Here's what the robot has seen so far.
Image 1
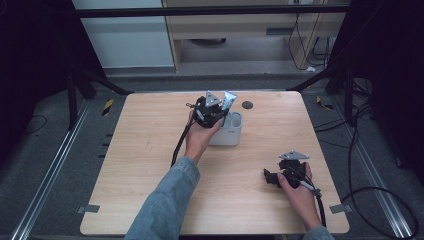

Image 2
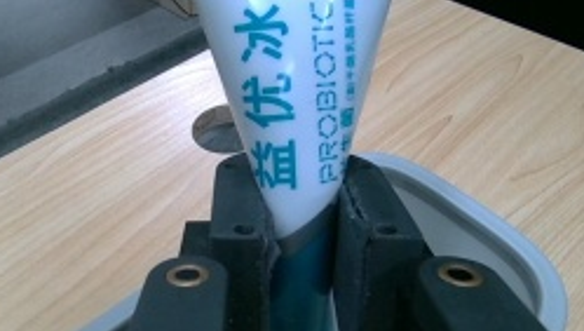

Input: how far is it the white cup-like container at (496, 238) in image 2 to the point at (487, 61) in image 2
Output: 0.281 metres
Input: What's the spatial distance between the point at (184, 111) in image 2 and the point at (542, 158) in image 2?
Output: 0.231 metres
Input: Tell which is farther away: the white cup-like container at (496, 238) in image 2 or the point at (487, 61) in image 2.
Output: the point at (487, 61) in image 2
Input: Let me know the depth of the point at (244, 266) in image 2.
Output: 0.077 metres
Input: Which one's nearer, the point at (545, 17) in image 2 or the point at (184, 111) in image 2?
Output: the point at (184, 111) in image 2
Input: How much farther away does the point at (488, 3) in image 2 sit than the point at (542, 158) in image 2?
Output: 0.904 metres
